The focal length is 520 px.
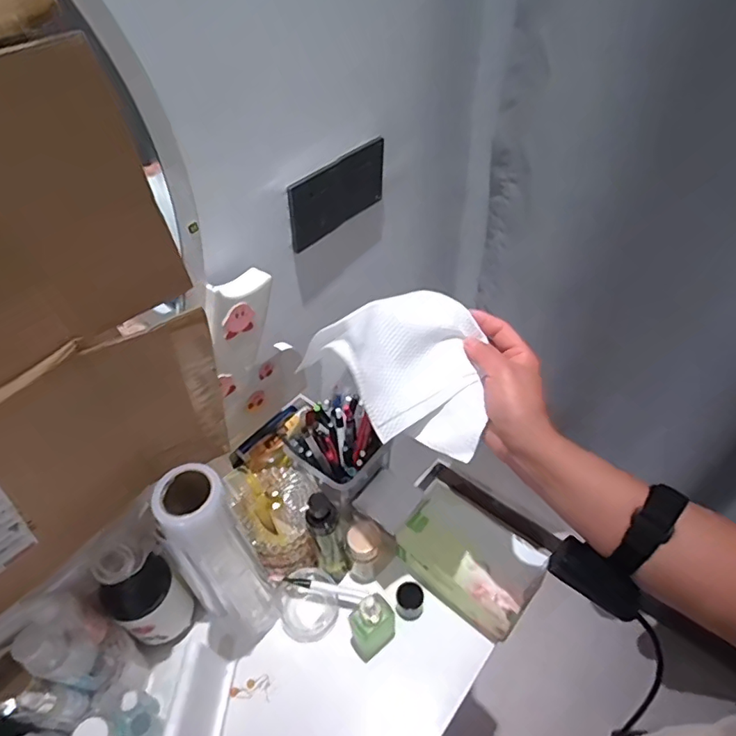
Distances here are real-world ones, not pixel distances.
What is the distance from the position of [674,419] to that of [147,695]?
0.951 meters

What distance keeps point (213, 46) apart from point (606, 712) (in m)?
1.423

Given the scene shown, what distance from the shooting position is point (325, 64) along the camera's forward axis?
618mm

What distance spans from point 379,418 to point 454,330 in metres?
0.104

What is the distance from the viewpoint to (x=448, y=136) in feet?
2.737

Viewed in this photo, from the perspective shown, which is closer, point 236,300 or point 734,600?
point 734,600

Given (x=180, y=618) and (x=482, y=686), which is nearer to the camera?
(x=180, y=618)

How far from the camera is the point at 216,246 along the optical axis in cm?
62.6

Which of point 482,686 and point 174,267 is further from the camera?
point 482,686

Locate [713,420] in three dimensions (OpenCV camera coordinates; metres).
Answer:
(0.611, 0.093, 0.923)

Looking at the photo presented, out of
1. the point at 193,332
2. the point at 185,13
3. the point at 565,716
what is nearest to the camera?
the point at 193,332

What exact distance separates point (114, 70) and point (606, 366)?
2.950 feet

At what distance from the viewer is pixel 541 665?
1218 millimetres

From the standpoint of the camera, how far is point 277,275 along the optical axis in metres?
0.664

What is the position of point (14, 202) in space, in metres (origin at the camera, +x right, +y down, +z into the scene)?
(-0.179, -0.084, 0.265)

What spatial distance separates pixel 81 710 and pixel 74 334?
44.0cm

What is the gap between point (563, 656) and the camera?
1.204 m

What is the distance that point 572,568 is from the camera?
16.78 inches

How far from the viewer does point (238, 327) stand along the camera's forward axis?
0.571 m

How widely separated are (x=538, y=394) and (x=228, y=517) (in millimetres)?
290

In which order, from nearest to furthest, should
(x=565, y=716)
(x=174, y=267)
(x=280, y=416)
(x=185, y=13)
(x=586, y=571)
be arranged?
(x=174, y=267) → (x=586, y=571) → (x=185, y=13) → (x=280, y=416) → (x=565, y=716)

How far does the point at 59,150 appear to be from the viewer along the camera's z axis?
0.267 m

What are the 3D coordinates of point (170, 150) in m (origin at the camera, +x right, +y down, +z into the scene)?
(-0.163, -0.180, 0.431)
